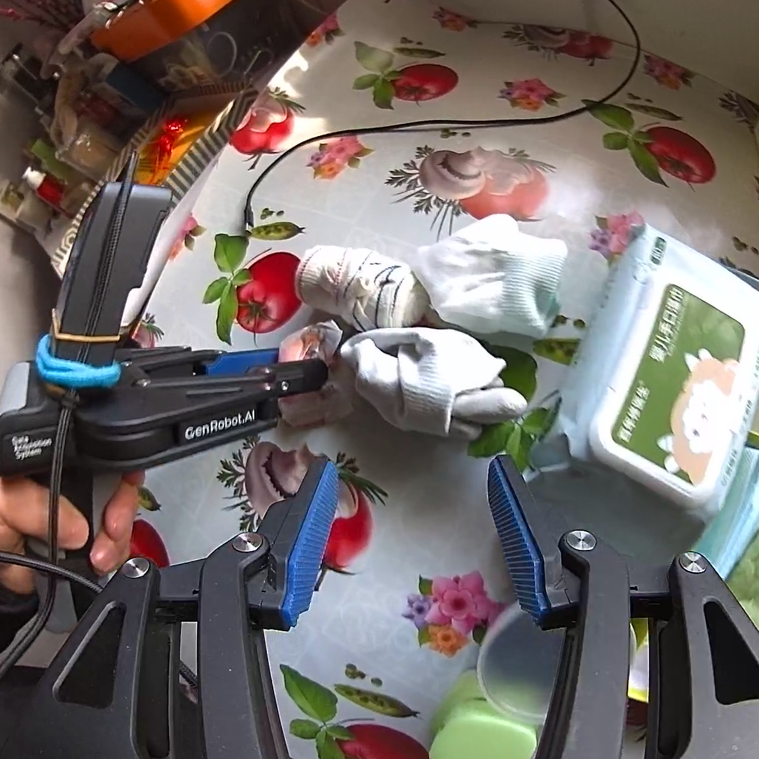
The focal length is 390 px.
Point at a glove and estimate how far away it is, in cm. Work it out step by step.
Pixel: (433, 381)
Opposite edges: (352, 369), (518, 392)
Apparent size = sqrt((518 - 352)^2 + (392 - 369)^2) = 168 px
True size: about 8.0 cm
Distance = focal length * true size / apparent size = 390 * 8.0 / 168 = 18.6 cm
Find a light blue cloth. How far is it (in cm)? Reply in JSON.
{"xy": [716, 545], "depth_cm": 13.6}
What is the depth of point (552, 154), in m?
0.255
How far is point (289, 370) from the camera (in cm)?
19.7
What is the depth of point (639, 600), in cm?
6.0
